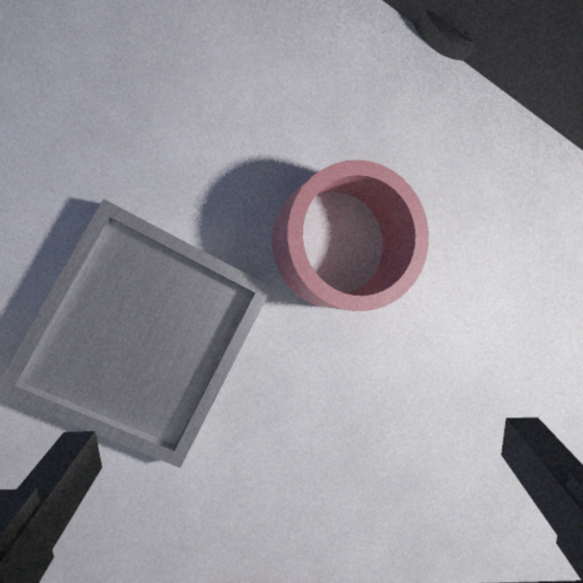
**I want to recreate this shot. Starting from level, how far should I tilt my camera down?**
about 76 deg

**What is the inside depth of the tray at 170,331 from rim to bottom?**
about 11 mm

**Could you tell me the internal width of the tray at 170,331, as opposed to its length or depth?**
about 101 mm

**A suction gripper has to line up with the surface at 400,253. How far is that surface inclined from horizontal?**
about 90 deg

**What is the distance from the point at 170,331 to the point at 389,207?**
about 171 mm

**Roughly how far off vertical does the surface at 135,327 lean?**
about 90 deg

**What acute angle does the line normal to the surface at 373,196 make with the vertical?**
about 90 deg

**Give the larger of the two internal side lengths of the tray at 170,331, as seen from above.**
about 113 mm

